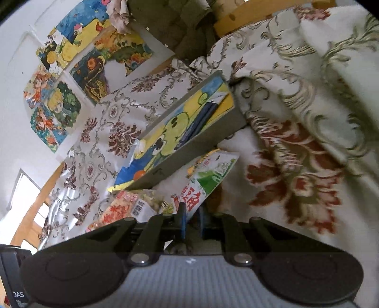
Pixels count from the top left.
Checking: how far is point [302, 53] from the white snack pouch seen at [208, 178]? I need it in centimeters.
20.2 centimeters
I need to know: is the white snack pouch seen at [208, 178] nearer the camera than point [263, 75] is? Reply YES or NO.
YES
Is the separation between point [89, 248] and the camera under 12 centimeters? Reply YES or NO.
YES
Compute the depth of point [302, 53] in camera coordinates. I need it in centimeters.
15.9 centimeters
